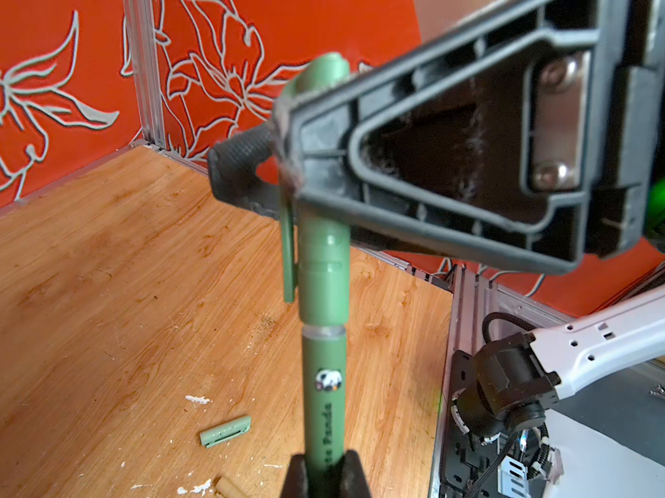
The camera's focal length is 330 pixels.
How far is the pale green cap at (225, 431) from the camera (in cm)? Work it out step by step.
Real span ≈ 5.7 cm
Edges: (200, 441), (250, 422)
Span in the image = √((250 - 200)² + (441 - 422)²) = 53 px
Distance from the camera = focal length · real span / span in the image = 330 · 5.7 / 53 = 35.5 cm
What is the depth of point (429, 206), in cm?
7.4
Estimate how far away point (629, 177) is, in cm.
8.5
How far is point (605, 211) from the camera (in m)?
0.090
